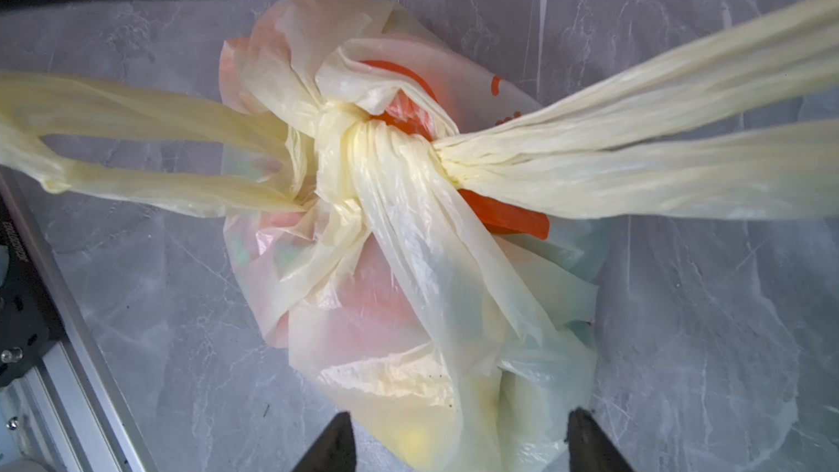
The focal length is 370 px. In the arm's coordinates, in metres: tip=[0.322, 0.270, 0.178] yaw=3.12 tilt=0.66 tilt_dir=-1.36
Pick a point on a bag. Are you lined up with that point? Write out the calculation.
Bag: at (432, 320)
Going straight down, the gripper lands at: (486, 380)
Offset right in the picture ≈ -0.016 m
Offset up in the picture ≈ 0.023 m
Picture right, in the arm's axes = (cos(yaw), sin(yaw)) = (cos(3.12), sin(3.12)) = (-1.000, 0.022)
Picture up, in the arm's axes = (-sin(yaw), cos(yaw)) = (-0.022, -1.000)
Move = offset right × picture right + offset up × picture up = -0.016 × (-1.000, 0.022) + 0.023 × (-0.022, -1.000) = (0.015, -0.023) m
Goal = tip + move = (0.322, 0.270) + (0.015, -0.023) = (0.337, 0.247) m
Distance to move = √(0.015² + (-0.023)²) = 0.027 m
Lined up (within 0.02 m)? 0.027 ≥ 0.02, so no
